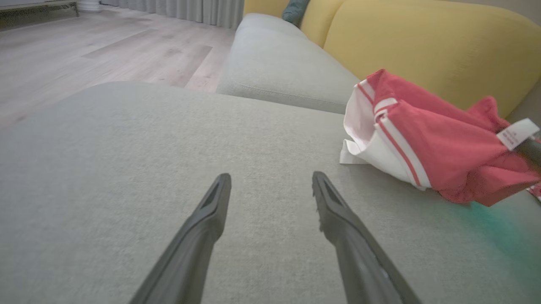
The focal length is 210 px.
I want to know how far the surface at [478, 21] is from the camera. I need it in millimeters. Return JSON.
Answer: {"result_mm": 493}
what is the distance from camera to the surface at [233, 33] minus the distance to the surface at [274, 185]
I need it in millimeters. Return JSON.
Answer: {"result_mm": 2694}
From the camera, how far is the surface at [210, 22] in millimeters? Return JSON.
Answer: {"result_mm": 3096}
How far does the camera sit from the surface at [417, 144] in millimeters? Return JSON.
Answer: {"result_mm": 212}
For this image, determine the depth of the surface at [259, 278]. I need it in millimeters. Return JSON.
Answer: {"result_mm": 157}
